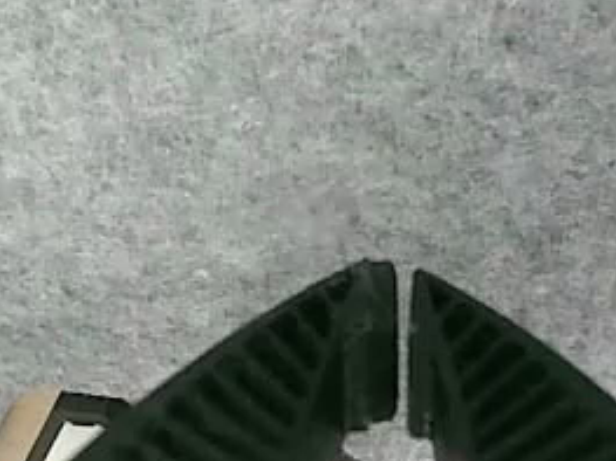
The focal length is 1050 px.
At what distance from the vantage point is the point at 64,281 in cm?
24.1

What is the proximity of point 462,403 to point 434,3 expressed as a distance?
0.085 meters

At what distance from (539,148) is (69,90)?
0.088 meters

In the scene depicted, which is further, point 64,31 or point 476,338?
point 64,31

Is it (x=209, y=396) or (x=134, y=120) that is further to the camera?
(x=134, y=120)

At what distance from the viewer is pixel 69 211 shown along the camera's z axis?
226mm

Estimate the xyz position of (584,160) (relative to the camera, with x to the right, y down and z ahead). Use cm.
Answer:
(5.0, -1.2, 18.7)

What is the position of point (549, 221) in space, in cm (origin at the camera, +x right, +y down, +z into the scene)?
(4.6, -0.1, 19.9)

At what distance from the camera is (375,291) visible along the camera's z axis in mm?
128

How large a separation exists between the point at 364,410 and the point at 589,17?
81 mm

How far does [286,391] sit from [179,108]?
101mm

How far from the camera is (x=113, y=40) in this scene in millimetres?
194

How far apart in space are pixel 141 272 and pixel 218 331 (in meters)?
0.021

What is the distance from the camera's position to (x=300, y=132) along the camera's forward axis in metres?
0.198

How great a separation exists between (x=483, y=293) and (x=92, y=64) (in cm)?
8.8

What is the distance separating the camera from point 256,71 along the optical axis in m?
0.191

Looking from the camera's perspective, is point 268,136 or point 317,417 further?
point 268,136

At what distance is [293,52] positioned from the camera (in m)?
0.186

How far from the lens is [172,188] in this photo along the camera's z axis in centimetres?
21.5

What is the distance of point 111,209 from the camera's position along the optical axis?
0.223m

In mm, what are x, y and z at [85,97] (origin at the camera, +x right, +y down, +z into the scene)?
(-41, -25, 205)
